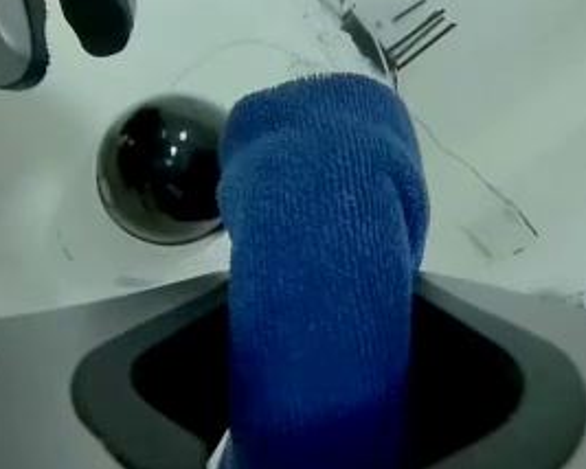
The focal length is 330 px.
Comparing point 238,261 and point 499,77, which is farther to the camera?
point 499,77

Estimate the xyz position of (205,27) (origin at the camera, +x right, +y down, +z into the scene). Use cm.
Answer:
(-10.8, -22.8, 32.5)

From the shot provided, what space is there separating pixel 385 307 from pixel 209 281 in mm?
54

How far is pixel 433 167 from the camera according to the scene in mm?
992

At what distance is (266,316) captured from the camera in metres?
0.087

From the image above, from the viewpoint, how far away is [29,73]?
72mm

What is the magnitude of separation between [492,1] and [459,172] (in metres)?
0.558

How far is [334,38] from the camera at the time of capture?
60.3cm

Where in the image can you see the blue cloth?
(321, 215)

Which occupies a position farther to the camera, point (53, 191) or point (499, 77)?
point (499, 77)

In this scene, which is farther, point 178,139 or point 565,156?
point 565,156

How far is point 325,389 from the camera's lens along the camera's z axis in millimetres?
82

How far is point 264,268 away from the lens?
89mm

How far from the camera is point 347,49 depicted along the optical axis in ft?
2.079

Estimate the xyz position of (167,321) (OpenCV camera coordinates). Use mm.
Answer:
(-30, 22, 85)

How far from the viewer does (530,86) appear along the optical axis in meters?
0.871

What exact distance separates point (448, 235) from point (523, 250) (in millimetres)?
345

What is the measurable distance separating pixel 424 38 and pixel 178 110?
31.21 inches
